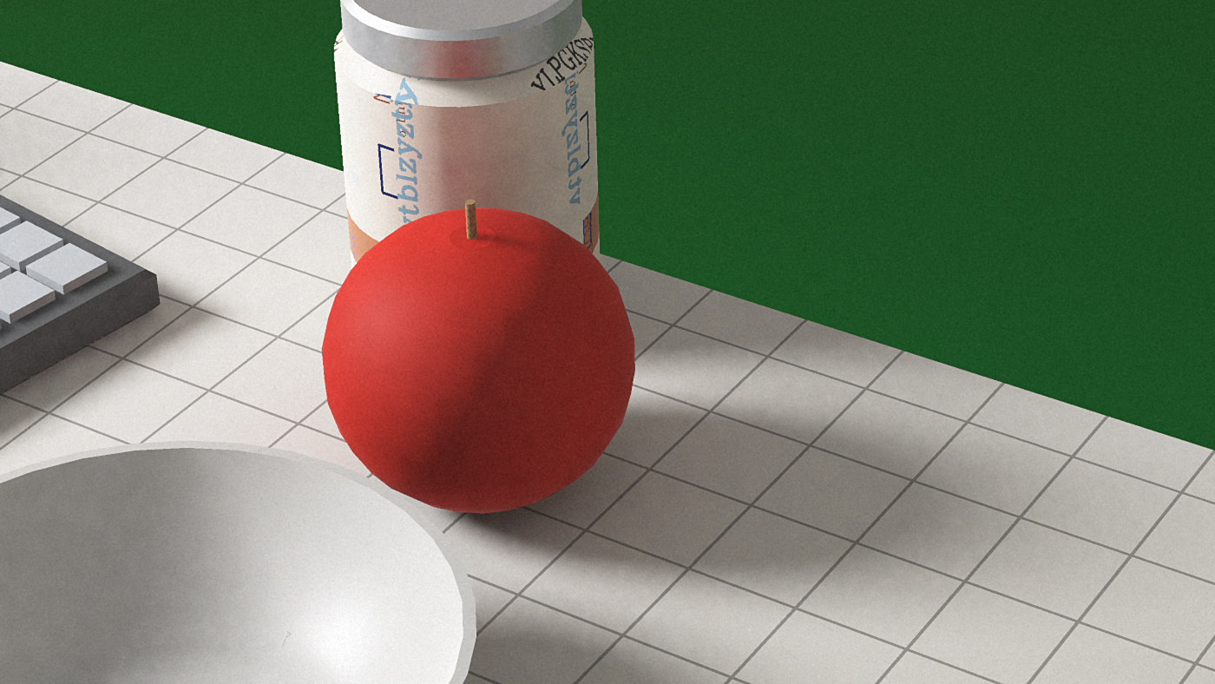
1. What is the depth value of point (x=366, y=490) in cm? Format: JSON
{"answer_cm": 72.4}
2. Judging from the image, how far is point (x=488, y=407) from point (x=850, y=593) in cm? Format: JSON
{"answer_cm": 10.1}
3. Report the depth value at point (x=454, y=567). Measure in cm. Format: JSON
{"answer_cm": 69.7}
4. Using depth, how far is point (x=366, y=490) from point (x=874, y=403) in cm? Format: JSON
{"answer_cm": 16.2}
